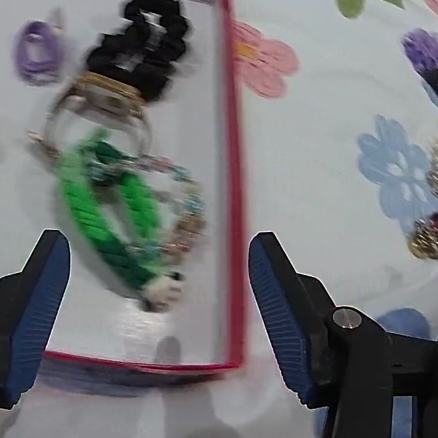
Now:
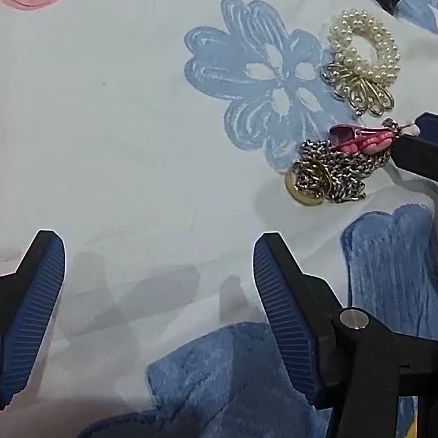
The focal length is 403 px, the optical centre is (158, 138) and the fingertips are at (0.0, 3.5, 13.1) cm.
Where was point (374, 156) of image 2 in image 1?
out of view
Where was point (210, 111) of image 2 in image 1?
[371, 191]
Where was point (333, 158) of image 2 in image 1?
[433, 232]
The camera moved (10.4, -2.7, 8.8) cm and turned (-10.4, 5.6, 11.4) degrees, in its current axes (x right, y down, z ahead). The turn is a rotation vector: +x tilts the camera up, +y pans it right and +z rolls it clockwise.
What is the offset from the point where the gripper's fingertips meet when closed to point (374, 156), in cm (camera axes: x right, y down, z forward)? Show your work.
Same point in image 1: out of view, so can't triangulate
Depth ≈ 19.9 cm
Right of the camera ≈ 11.9 cm
Down from the camera ≈ 1.0 cm
From the fingertips = (right, down, depth) - fingertips = (11.9, 1.0, 19.9) - (0.0, 3.5, 13.1) = (11.9, -2.5, 6.8) cm
Between the fingers? no
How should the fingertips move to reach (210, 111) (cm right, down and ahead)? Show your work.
Same point in image 1: (371, 191)
Lens distortion: too large to triangulate
Depth ≈ 18.8 cm
Right of the camera = (x - centre x) · depth / focal length = (210 - 158) · 18.8 / 403 = 2.4 cm
Down from the camera = (y - centre y) · depth / focal length = (111 - 138) · 18.8 / 403 = -1.3 cm
From the fingertips = (right, down, depth) - fingertips = (2.4, -1.3, 18.8) - (0.0, 3.5, 13.1) = (2.4, -4.8, 5.7) cm
Between the fingers? no
